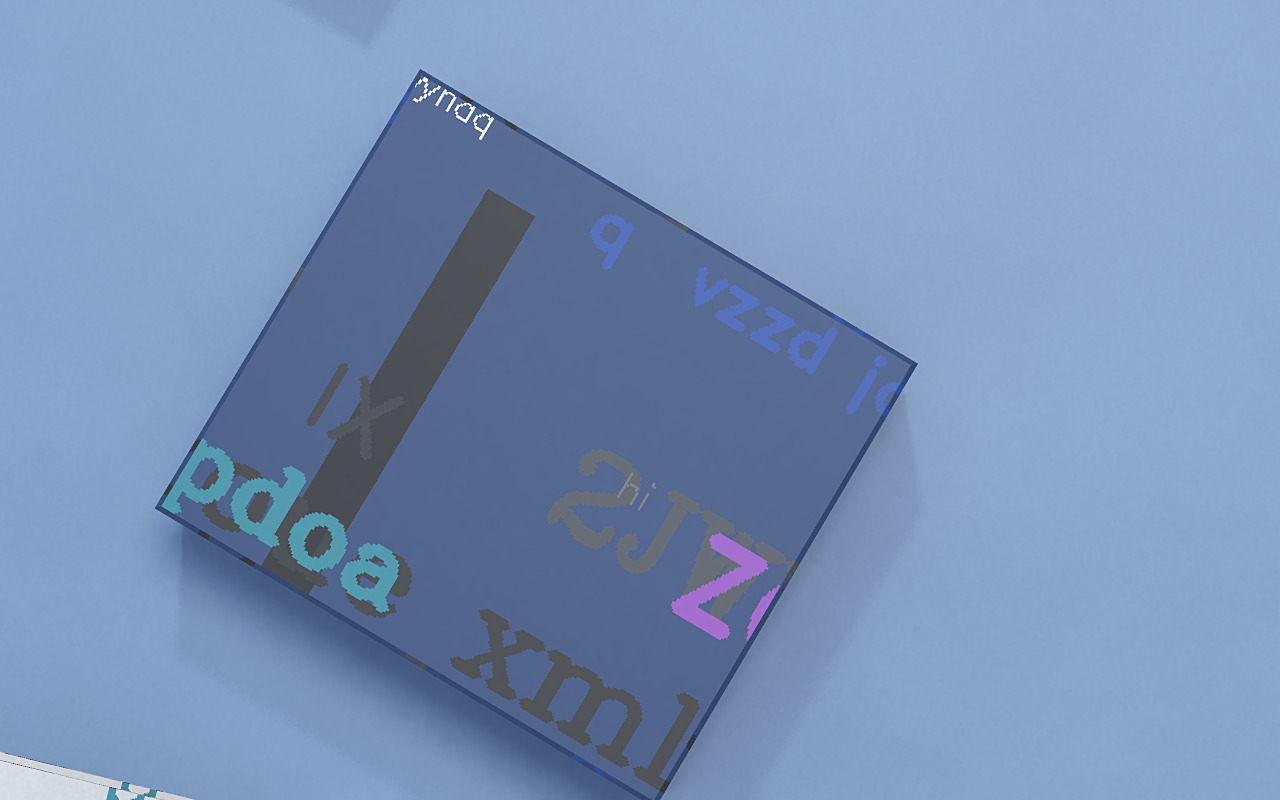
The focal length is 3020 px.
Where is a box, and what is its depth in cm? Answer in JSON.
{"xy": [537, 437], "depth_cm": 42.8}
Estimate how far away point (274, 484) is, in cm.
42.7
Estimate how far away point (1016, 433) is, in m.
0.456
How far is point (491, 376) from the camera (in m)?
0.428
